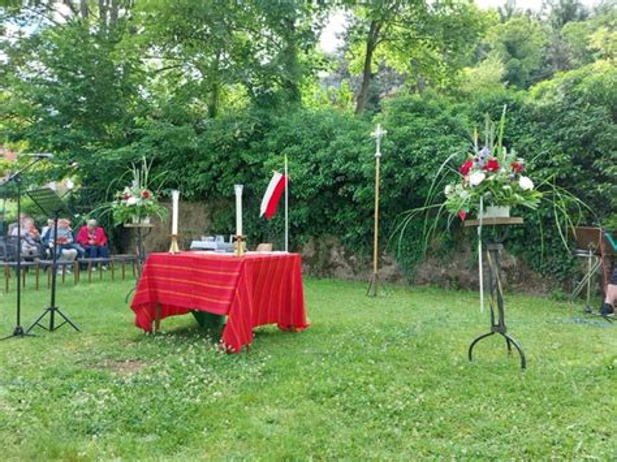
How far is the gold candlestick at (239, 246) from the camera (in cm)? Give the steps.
Edge pixels: (239, 234), (240, 255)
Real size ≈ 18.1 cm
Size in the image = √((240 − 239)² + (255 − 234)²) = 21 px
Focal length ≈ 510 px
Distance from the camera = focal length × real size / size in the image = 510 × 18.1 / 21 = 439.6 cm
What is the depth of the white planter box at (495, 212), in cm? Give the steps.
Edge pixels: (483, 211), (510, 212)
Real size ≈ 18.6 cm
Size in the image = √((510 − 483)² + (212 − 211)²) = 27 px
Distance from the camera = focal length × real size / size in the image = 510 × 18.6 / 27 = 351.3 cm
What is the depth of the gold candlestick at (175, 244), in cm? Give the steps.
Edge pixels: (176, 234), (174, 253)
Real size ≈ 18.8 cm
Size in the image = √((176 − 174)² + (253 − 234)²) = 19 px
Distance from the camera = focal length × real size / size in the image = 510 × 18.8 / 19 = 504.6 cm
